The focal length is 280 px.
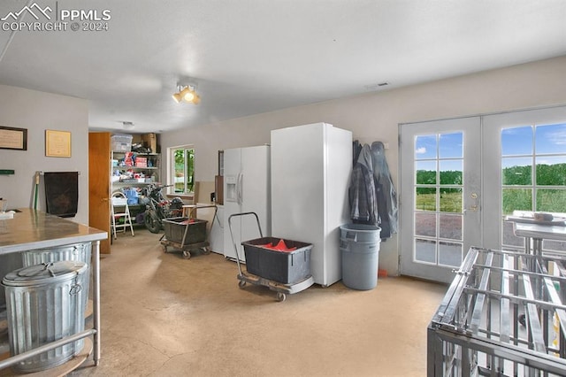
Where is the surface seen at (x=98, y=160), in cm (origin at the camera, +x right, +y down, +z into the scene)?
(-331, -50, 506)

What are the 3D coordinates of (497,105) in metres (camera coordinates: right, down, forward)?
(2.36, -0.91, 3.10)

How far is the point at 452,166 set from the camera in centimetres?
349

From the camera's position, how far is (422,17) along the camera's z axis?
2.14m

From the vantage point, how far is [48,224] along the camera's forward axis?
2.33 metres

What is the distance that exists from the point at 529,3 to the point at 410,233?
2612 mm

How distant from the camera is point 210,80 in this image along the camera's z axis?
3.50 meters

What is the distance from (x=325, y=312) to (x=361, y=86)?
2.79m

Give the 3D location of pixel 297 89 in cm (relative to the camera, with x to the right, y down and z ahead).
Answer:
(20, -136, 387)

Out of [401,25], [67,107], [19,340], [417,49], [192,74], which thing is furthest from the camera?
[67,107]

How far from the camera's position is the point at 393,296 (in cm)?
319

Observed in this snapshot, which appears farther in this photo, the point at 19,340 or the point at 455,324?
the point at 19,340

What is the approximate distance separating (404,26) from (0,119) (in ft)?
15.7

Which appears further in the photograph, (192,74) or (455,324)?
(192,74)

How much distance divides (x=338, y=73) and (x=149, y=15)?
6.58 ft

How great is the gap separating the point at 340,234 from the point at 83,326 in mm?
2733

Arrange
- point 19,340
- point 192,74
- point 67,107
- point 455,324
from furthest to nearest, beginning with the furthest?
point 67,107 → point 192,74 → point 19,340 → point 455,324

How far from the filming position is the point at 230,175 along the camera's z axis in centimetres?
466

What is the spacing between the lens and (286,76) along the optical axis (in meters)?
3.39

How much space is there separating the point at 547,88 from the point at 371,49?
73.9 inches

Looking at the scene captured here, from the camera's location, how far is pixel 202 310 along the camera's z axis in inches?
114

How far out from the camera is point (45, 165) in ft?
13.0

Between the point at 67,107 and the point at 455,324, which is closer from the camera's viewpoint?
the point at 455,324
